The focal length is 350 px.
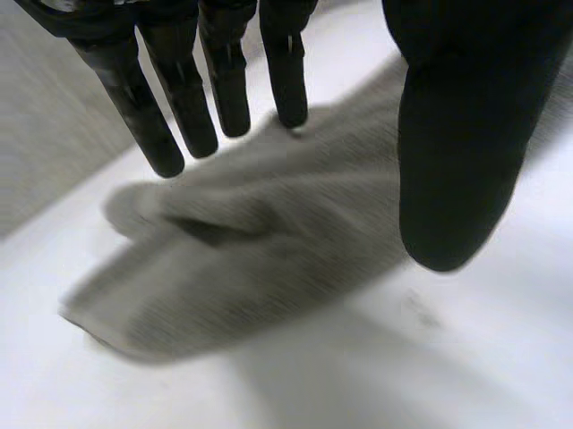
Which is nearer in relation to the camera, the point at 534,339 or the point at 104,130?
the point at 534,339

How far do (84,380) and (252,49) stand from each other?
749 millimetres

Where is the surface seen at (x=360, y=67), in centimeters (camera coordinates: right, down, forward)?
(12.5, -25.8, 60.1)

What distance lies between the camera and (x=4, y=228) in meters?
0.602

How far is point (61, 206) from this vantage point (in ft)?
2.021

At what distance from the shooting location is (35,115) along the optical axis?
59.4 centimetres

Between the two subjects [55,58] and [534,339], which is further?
[55,58]

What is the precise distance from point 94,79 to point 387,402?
2.286 ft

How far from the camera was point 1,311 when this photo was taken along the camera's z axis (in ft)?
1.487

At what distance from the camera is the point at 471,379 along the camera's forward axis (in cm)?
19.9

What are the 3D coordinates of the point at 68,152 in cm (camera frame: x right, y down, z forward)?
(-40.0, -11.9, 63.7)

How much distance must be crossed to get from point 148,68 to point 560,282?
72.7 cm

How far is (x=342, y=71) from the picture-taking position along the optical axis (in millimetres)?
614

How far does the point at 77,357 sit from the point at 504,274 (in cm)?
38.6

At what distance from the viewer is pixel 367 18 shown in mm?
769

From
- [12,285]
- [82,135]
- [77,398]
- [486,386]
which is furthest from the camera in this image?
[82,135]

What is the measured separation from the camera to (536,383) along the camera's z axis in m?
0.187
